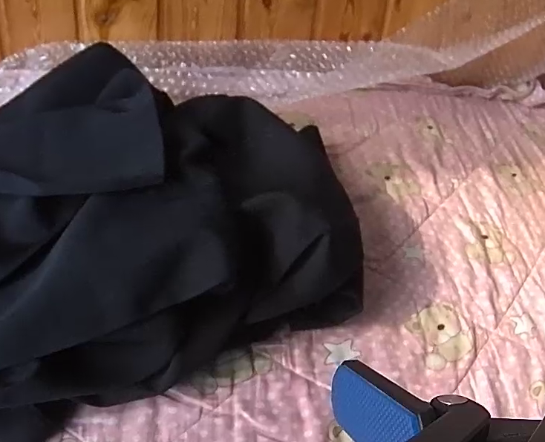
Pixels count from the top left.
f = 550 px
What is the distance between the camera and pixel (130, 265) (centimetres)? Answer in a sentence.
The camera sees pixel (130, 265) at a depth of 32.8cm.
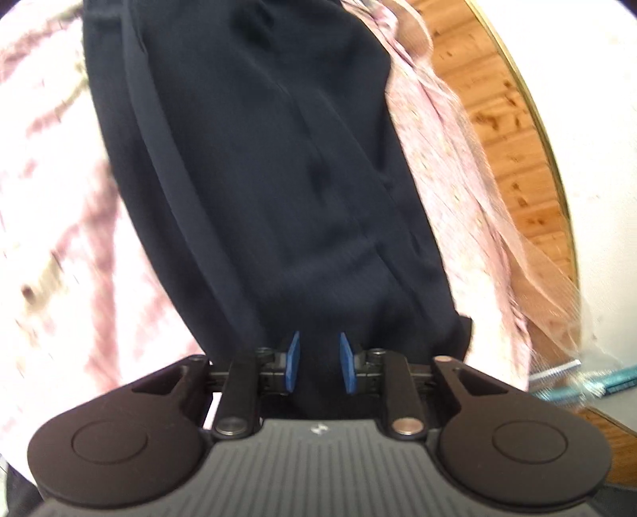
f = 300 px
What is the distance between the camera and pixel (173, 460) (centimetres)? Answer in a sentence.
The camera sees pixel (173, 460) at a depth of 4.5cm.
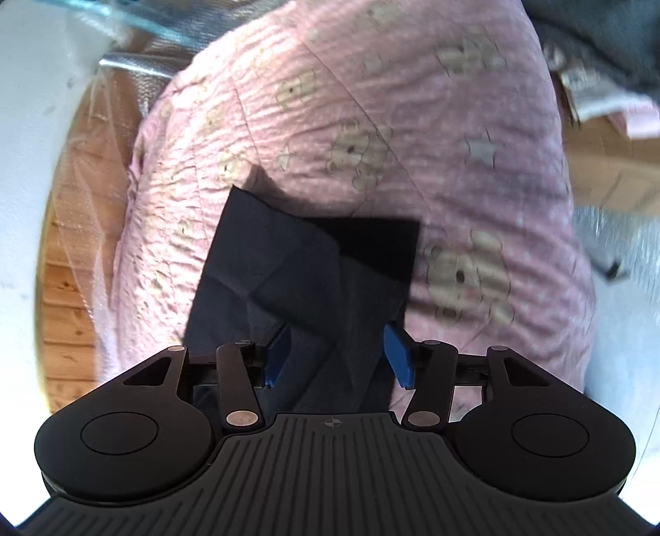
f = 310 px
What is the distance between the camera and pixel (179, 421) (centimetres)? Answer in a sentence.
The camera sees pixel (179, 421) at a depth of 5.4cm.
